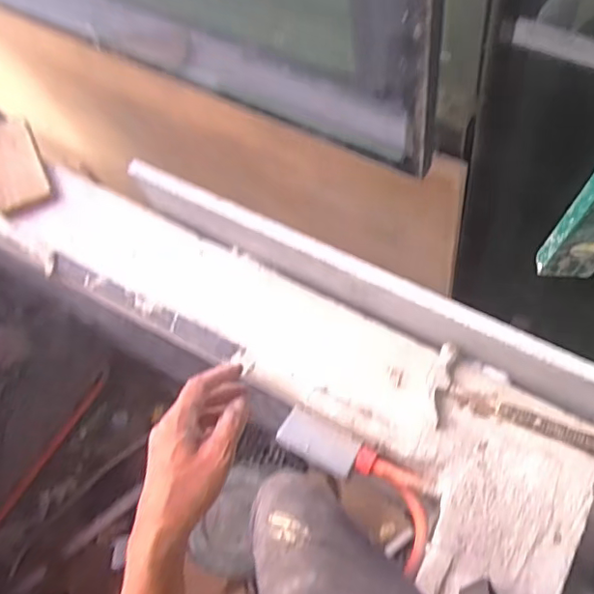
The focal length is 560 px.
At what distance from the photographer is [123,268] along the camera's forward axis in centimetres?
92.8

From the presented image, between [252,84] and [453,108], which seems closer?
[453,108]

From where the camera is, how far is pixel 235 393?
0.57 meters

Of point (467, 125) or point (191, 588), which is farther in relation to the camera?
point (191, 588)

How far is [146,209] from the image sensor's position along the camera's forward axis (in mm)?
969

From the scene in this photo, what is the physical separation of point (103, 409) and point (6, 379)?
0.40m

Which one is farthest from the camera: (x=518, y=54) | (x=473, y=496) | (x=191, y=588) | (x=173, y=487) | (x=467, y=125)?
(x=191, y=588)

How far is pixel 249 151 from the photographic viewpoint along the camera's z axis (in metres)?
1.06

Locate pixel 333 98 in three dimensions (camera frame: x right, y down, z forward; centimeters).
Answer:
(7.4, -34.1, 96.6)

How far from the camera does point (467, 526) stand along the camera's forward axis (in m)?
0.65

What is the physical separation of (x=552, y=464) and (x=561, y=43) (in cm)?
74.4

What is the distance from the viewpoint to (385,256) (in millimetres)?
1056

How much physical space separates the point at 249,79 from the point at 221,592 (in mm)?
1414

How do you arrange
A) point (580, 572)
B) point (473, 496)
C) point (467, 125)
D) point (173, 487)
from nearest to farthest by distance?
point (173, 487) < point (473, 496) < point (467, 125) < point (580, 572)

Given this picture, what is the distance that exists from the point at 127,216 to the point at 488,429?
0.65 metres

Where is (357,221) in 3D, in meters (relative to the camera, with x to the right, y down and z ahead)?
(0.124, -0.141, 1.042)

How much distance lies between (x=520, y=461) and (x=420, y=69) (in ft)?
1.58

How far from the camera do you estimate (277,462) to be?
179.8cm

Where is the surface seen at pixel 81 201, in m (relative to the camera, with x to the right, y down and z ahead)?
(-0.326, -0.152, 0.976)

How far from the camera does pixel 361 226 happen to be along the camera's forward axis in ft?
3.42

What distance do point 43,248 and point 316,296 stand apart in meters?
0.45

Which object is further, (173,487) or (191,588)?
(191,588)

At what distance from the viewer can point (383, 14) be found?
0.51m
